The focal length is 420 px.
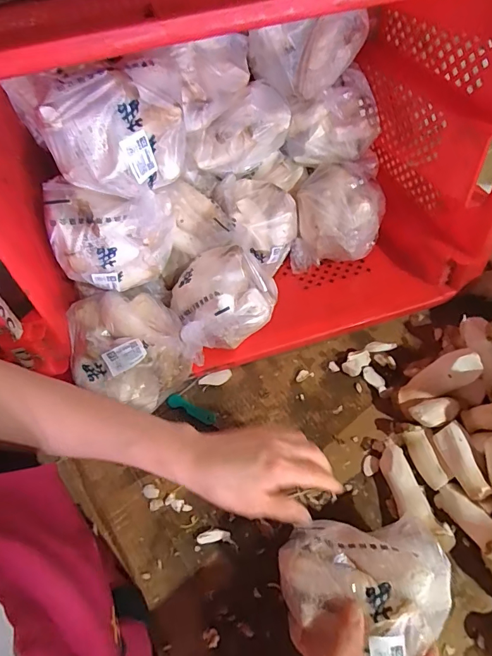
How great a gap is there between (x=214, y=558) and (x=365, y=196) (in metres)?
0.503

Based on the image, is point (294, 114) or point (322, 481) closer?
point (322, 481)

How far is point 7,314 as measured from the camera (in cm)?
43.1

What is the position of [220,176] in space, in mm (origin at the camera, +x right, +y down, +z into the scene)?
(-38, -225, 606)

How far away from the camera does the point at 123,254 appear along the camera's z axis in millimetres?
492

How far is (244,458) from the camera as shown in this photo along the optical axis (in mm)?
390

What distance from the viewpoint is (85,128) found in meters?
0.387

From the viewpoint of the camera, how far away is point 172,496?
523 mm

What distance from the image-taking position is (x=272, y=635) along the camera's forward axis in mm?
459

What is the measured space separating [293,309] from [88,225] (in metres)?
0.316

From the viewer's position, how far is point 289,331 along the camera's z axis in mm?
611

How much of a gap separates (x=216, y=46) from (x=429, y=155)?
30.5 cm

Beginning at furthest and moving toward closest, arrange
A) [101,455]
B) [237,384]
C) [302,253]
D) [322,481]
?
[302,253]
[237,384]
[322,481]
[101,455]

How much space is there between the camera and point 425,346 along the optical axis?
0.619 meters

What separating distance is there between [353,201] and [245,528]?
0.457m

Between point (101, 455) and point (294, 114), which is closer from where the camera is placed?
point (101, 455)

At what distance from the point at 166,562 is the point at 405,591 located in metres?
0.253

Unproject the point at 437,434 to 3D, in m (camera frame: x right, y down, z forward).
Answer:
(0.230, 0.126, 0.518)

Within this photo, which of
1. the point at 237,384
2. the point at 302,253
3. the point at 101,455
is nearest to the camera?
the point at 101,455

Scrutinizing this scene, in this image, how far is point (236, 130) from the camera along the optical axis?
0.540 metres

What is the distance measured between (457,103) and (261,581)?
60.1 cm

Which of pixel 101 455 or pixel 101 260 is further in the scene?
pixel 101 260

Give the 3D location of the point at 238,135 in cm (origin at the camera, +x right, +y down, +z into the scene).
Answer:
(-1.1, -26.0, 54.8)
